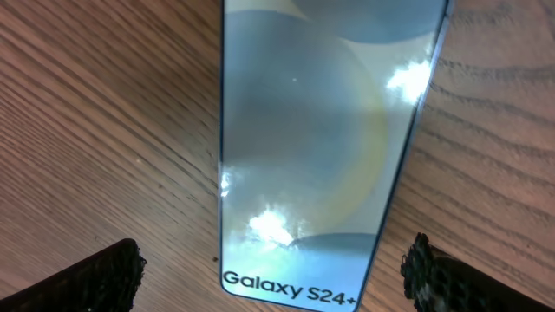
Question: how much do we translate the arm in the plane at right angles to the fingers to target the phone at pixel [328, 60]
I need it in inches.
Answer: 0.7 inches right, 2.3 inches up

Question: how much further forward from the fingertips to the phone at pixel [328, 60]
I need it in inches.
Answer: 1.3 inches

